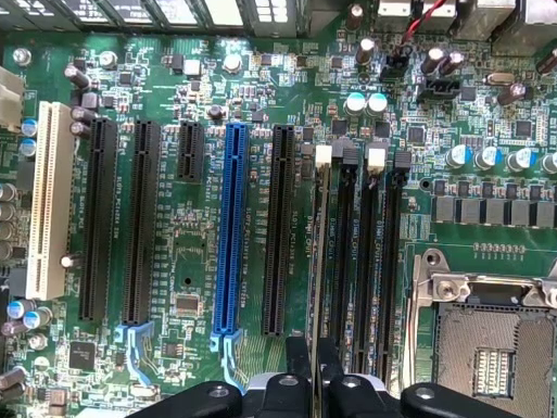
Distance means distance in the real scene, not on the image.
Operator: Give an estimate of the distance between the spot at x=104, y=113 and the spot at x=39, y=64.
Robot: Straight-line distance, the spot at x=104, y=113 to the spot at x=39, y=64: 40 mm.
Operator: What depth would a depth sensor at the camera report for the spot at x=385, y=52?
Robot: From where the picture was taken, the spot at x=385, y=52 is about 193 mm away.
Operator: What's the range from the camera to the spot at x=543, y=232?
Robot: The camera's distance to the spot at x=543, y=232 comes out to 184 mm.
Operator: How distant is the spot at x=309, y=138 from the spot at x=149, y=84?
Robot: The direct distance between the spot at x=149, y=84 and the spot at x=309, y=138 works out to 79 mm.
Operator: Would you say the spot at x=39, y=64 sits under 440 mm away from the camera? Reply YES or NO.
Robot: YES
